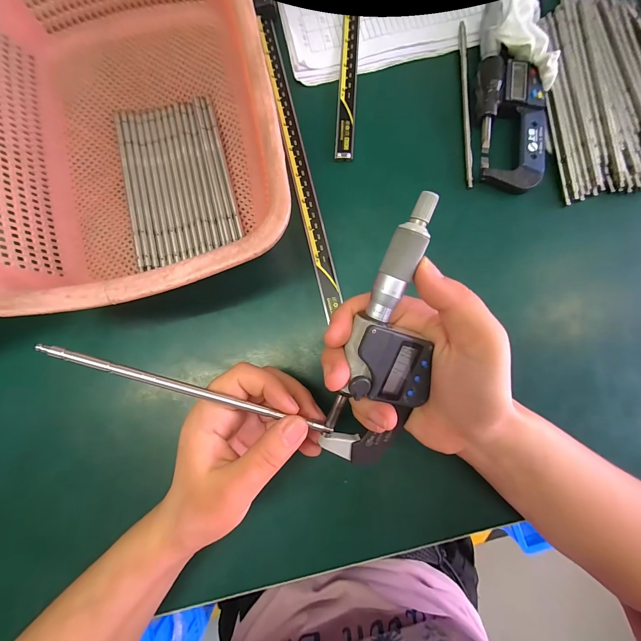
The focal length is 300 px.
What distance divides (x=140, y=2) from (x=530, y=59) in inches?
13.51

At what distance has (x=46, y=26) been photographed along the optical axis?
25.9 centimetres

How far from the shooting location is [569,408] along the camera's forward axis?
0.24 meters

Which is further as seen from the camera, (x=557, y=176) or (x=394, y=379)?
(x=557, y=176)

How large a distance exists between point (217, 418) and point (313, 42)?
0.34m

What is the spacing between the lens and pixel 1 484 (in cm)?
24.0

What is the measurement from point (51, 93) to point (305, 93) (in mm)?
231

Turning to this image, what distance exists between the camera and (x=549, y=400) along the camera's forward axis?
0.803 feet

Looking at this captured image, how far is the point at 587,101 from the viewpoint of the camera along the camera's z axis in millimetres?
247

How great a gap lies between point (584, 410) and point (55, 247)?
0.45m

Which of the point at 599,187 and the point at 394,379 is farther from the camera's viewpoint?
the point at 599,187

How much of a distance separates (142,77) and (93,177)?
0.10 meters

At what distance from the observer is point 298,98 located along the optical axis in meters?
0.27

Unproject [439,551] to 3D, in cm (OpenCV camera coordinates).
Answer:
(13.5, 26.2, 33.7)

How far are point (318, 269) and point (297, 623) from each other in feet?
1.01

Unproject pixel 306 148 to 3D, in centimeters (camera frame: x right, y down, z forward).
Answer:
(-1.3, -15.3, 26.3)

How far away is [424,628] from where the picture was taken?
8.71 inches

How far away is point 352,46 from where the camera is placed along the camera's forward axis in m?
0.27

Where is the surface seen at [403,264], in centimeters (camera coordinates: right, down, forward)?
(4.3, -2.9, 15.2)

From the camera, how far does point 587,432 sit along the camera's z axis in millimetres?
231

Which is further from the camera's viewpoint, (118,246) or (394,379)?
(118,246)
